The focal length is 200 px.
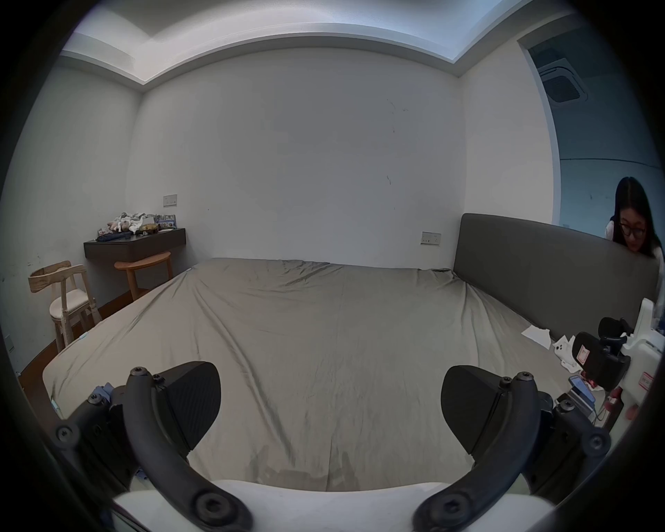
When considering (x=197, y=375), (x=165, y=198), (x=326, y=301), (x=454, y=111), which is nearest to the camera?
(x=197, y=375)

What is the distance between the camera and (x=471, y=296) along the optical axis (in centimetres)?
96.4

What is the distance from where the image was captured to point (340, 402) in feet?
1.235

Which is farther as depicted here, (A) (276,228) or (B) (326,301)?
(A) (276,228)

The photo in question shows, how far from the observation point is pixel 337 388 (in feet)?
1.364

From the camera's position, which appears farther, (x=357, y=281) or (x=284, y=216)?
(x=284, y=216)

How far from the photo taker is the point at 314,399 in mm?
380

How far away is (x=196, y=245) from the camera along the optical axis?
4.536 ft

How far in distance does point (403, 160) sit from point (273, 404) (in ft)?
5.080

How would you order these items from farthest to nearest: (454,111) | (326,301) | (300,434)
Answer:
1. (454,111)
2. (326,301)
3. (300,434)

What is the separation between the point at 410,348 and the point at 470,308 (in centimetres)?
51.6

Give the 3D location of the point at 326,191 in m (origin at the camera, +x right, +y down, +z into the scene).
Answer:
(-0.045, -0.526, 1.309)

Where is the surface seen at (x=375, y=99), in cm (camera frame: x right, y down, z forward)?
(32.1, -126.0, 110.9)

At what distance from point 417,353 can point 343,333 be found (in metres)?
0.257

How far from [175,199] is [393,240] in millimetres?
1827

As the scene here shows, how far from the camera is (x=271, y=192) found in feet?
4.255

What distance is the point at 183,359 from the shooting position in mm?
410

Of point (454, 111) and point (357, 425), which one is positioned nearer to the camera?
point (357, 425)

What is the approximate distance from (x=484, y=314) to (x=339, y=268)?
3.075 feet

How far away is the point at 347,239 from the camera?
140.8cm

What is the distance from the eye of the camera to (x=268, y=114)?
1.123 m

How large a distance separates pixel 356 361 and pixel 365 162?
1.257 meters

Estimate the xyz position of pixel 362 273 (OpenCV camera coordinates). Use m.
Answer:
(0.192, 0.041, 1.283)
